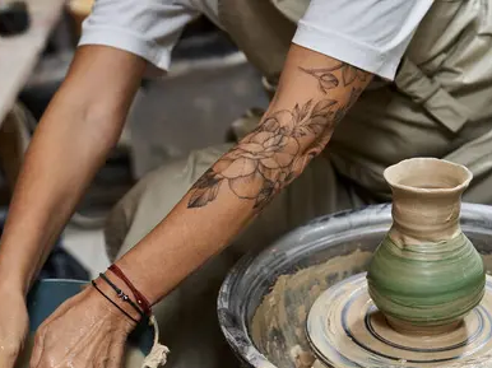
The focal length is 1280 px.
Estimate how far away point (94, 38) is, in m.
1.47
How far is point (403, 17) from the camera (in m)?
1.24
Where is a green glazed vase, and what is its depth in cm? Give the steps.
Position in the image: (426, 250)
Edges: (425, 332), (427, 158)
Size in pixels = sqrt((427 - 425)**2 + (332 - 158)**2) = 174 px
True size ~ 16.1 cm
Depth = focal length * true size / size in pixels = 1280 * 16.1 / 174 = 118.4 cm
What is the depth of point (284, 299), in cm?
136.4
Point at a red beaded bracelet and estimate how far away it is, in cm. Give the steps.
Position in the image: (133, 289)
Edges: (111, 265), (151, 313)
Size in pixels = sqrt((151 - 111)**2 + (313 - 265)**2) = 62 px
True size ~ 6.0 cm
Depth = focal length * true size / size in pixels = 1280 * 6.0 / 62 = 123.9 cm
